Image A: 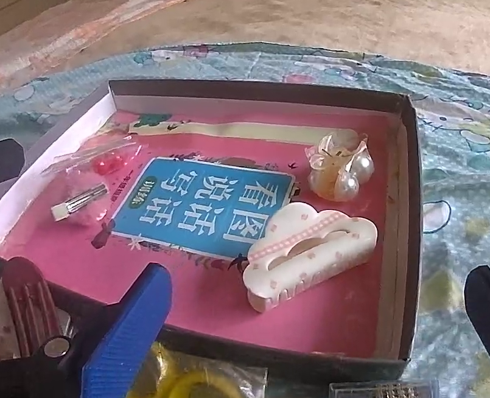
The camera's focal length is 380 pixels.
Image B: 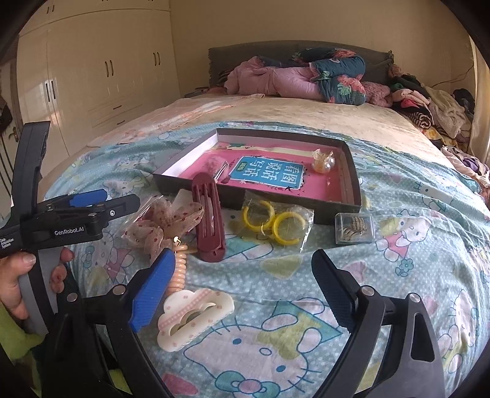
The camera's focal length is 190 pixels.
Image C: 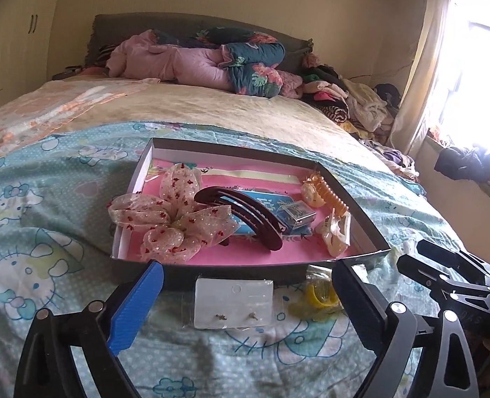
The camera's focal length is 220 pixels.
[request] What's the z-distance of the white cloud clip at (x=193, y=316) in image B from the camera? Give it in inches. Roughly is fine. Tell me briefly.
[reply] The camera is 5 inches from the white cloud clip at (x=193, y=316) in image B.
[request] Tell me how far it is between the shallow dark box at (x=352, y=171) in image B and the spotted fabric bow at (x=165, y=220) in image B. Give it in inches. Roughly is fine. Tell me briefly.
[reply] Estimated: 11 inches.
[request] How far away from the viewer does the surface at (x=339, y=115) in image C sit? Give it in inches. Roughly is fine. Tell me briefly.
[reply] Maybe 59 inches.
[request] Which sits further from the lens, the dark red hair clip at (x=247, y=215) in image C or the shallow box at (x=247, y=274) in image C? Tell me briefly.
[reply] Farther: the dark red hair clip
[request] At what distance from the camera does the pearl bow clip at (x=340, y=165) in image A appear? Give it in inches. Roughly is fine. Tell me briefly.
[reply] Depth: 9 inches.
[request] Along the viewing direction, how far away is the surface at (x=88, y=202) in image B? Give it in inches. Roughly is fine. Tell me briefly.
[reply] It's roughly 7 inches from the lens.
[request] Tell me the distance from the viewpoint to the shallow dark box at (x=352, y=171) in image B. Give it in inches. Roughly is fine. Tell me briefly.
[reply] Depth: 10 inches.
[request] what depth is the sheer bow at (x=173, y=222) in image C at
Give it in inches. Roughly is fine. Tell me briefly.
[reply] The depth is 7 inches.
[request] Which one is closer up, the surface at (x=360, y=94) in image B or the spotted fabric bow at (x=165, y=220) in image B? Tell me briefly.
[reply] The closer one is the spotted fabric bow at (x=165, y=220) in image B.
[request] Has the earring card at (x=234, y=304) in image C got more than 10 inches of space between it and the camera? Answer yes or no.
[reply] No.
